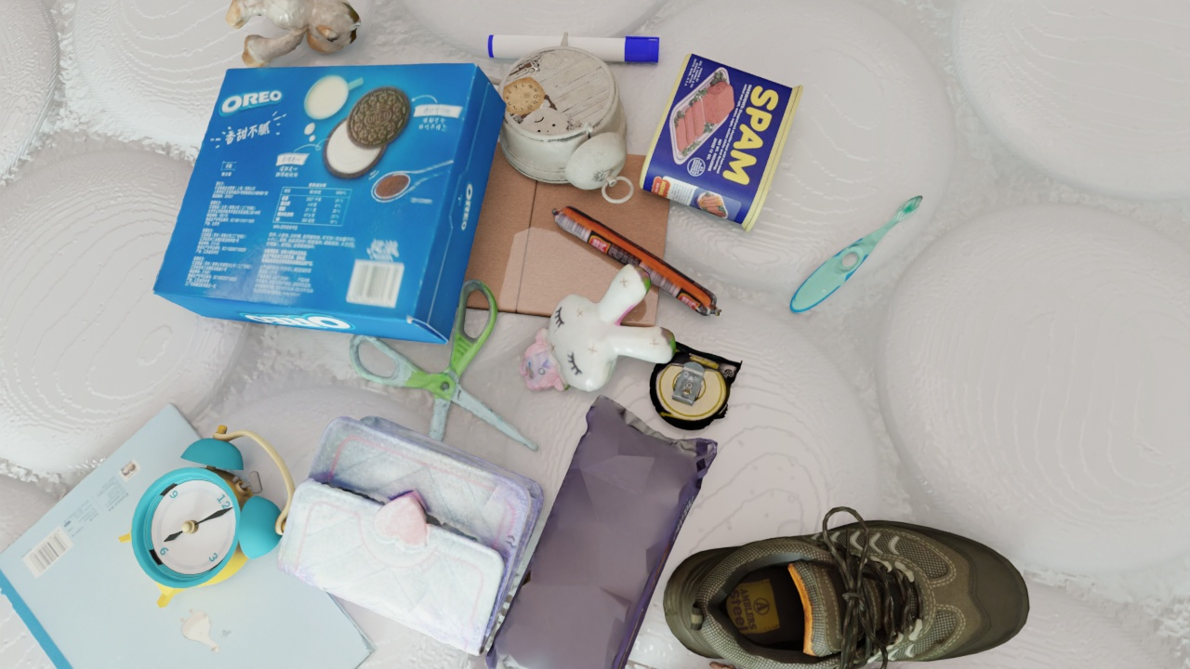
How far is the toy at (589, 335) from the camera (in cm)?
62.7
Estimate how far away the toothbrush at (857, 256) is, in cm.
65.0
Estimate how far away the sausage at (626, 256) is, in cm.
65.0
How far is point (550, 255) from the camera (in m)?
0.674
